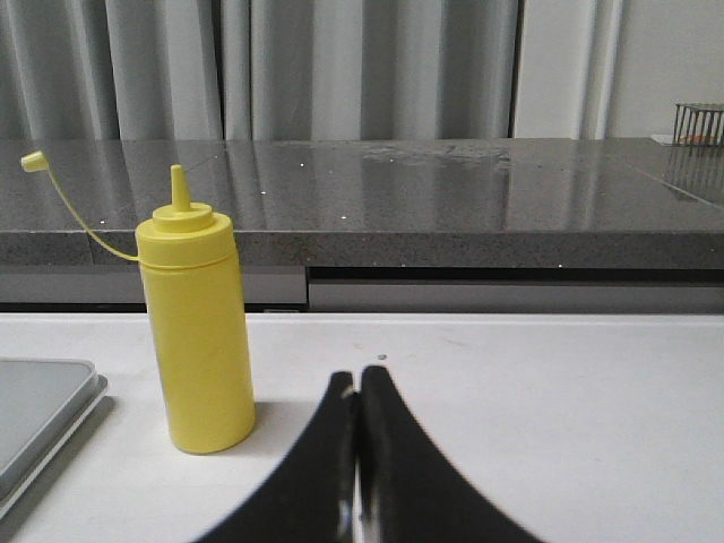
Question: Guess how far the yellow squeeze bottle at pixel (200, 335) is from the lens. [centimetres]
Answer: About 36.4 centimetres from the camera.

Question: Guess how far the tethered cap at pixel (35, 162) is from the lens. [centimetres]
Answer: About 31.2 centimetres from the camera.

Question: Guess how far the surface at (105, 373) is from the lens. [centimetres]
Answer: About 50.7 centimetres from the camera.

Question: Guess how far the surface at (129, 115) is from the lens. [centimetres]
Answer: About 116.1 centimetres from the camera.

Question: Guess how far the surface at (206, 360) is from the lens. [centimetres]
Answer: About 37.2 centimetres from the camera.

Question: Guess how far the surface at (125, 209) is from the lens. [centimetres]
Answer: About 66.5 centimetres from the camera.

